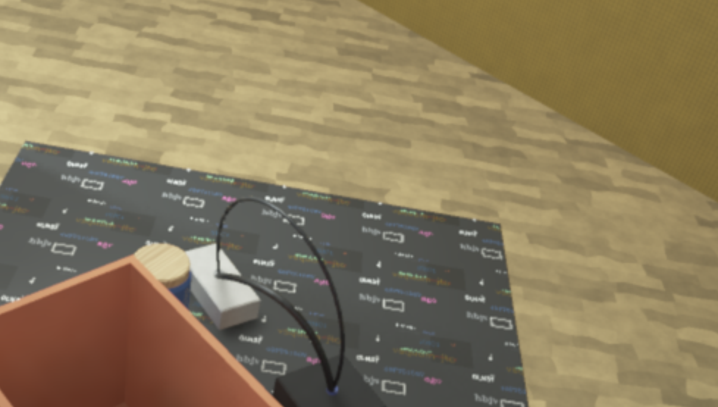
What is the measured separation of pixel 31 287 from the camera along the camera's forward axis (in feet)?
3.742

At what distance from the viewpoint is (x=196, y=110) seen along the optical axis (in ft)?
9.239

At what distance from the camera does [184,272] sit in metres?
1.019

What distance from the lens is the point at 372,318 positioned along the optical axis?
4.016 feet

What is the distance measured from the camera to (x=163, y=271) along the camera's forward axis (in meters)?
1.014

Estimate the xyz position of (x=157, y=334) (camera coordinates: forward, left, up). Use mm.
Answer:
(900, 205, -133)

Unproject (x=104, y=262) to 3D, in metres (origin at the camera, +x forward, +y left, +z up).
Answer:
(1.206, 0.347, -0.080)

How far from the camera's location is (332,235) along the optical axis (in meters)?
1.352

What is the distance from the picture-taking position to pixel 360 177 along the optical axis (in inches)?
106.34

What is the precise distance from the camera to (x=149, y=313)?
35.44 inches

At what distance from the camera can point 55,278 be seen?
116.2cm
